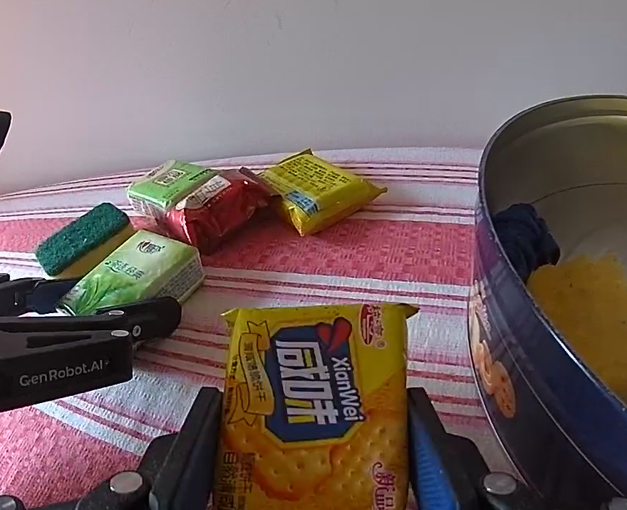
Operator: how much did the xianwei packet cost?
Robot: can't tell the price from the photo.
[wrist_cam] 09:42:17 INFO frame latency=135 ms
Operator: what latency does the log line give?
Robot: 135 ms
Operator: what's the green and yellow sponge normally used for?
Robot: scrubbing and washing dishes
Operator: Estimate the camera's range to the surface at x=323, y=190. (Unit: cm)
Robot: 26.1
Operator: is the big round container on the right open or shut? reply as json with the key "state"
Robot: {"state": "open"}
